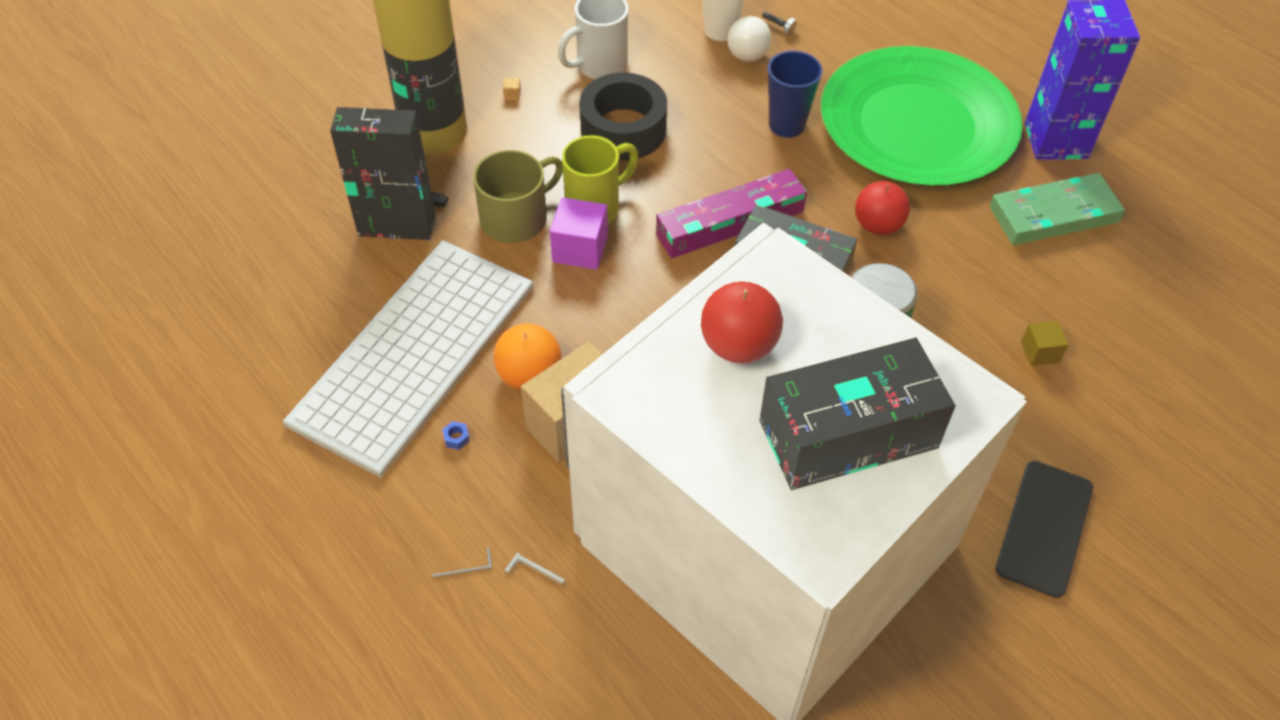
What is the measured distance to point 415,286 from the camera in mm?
1434

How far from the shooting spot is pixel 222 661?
3.879 feet

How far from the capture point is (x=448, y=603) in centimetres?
122.0

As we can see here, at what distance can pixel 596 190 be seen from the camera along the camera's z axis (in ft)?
4.785

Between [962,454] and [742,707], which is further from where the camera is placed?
[742,707]

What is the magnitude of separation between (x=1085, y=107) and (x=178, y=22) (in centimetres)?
123.3

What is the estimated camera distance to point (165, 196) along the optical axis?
1.536 metres

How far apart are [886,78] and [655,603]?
83.7cm

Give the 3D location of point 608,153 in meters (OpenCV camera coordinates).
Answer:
(-0.038, -0.250, 1.485)

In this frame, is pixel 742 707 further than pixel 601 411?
Yes

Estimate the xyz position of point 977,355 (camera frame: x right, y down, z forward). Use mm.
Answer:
(387, -5, 1404)

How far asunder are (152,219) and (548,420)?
0.613m

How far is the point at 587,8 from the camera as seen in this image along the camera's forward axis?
1.647 meters

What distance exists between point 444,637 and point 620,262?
50.9cm

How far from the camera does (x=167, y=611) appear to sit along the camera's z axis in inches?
47.71

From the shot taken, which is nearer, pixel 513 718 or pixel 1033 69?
pixel 513 718

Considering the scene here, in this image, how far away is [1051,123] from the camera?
153.6cm

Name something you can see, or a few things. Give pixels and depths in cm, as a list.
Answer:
- bolt [781, 22]: 172.0 cm
- box [727, 212]: 147.9 cm
